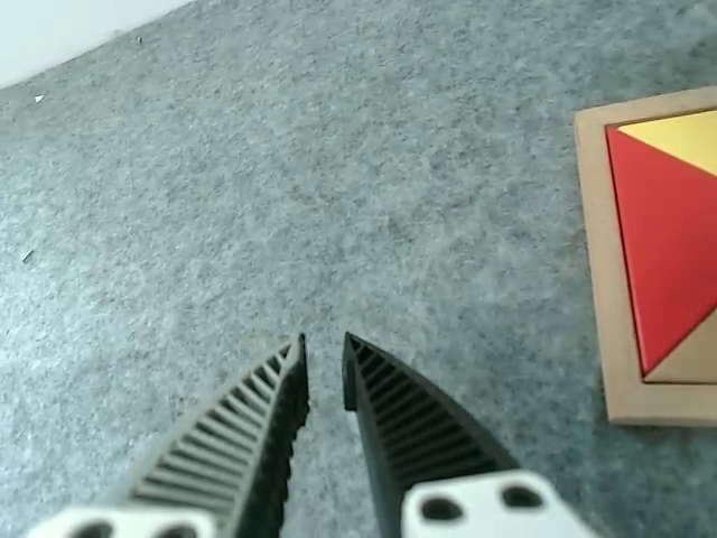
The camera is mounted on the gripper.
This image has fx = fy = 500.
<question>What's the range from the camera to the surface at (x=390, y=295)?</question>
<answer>About 20.8 centimetres.</answer>
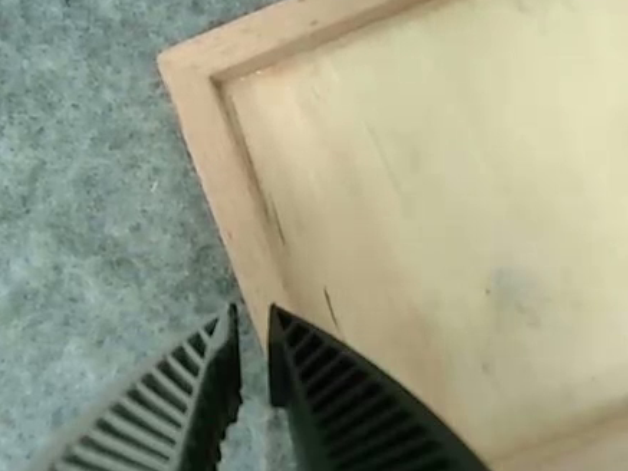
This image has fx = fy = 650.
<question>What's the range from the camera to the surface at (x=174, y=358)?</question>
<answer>About 11.0 centimetres.</answer>
